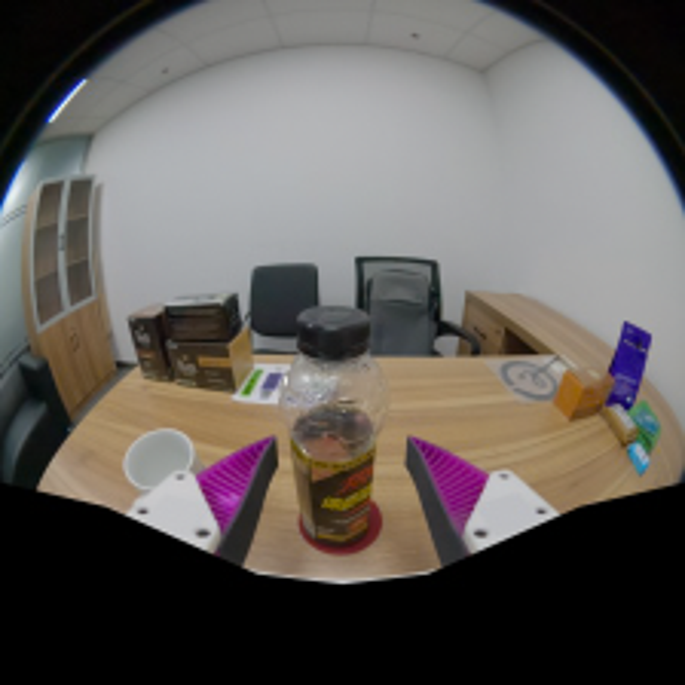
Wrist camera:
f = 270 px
Tell me the distance between the camera and the surface at (334, 499). (Unit: inches) A rough figure will do. Write numbers in words.
Six inches
Depth of the surface at (451, 212) from the viewer (inches)? A rough figure will do. Write numbers in words.
Fifty-seven inches
distance the surface at (441, 545) and the surface at (396, 285)
(Unit: inches) A rough figure will do. Write numbers in words.
Forty-five inches
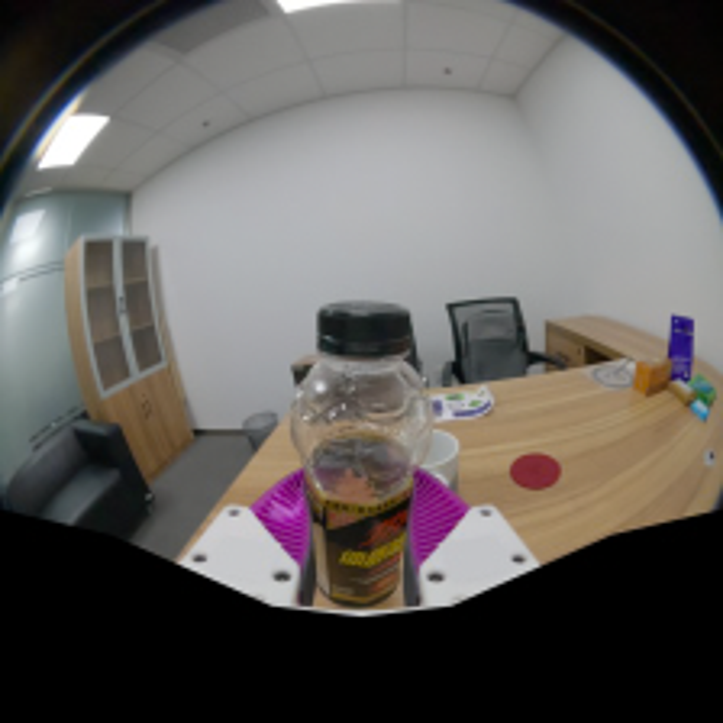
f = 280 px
Tell me the distance between the camera and the surface at (230, 159). (Unit: inches) A rough figure will do. Write numbers in words.
Sixty-two inches
Depth of the surface at (266, 159) from the viewer (inches)? A rough figure will do. Write numbers in words.
Sixty-one inches
distance the surface at (230, 159) and the surface at (401, 166)
(Unit: inches) A rough figure will do. Write numbers in words.
Fifty-one inches
